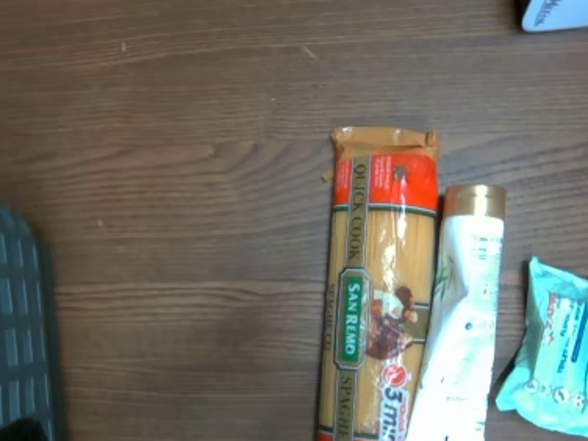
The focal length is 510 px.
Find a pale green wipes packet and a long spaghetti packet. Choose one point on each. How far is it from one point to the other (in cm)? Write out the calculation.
Pale green wipes packet: at (552, 391), depth ≈ 39.5 cm
Long spaghetti packet: at (379, 290), depth ≈ 40.1 cm
Gap across the image ≈ 15.7 cm
Depth gap = 40.1 - 39.5 = 0.6 cm
Total distance = √(gap across the image² + depth gap²) = √(15.7² + 0.6²) = 15.7 cm
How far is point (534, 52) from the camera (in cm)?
44.8
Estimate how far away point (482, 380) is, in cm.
40.6
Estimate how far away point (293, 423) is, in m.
0.435
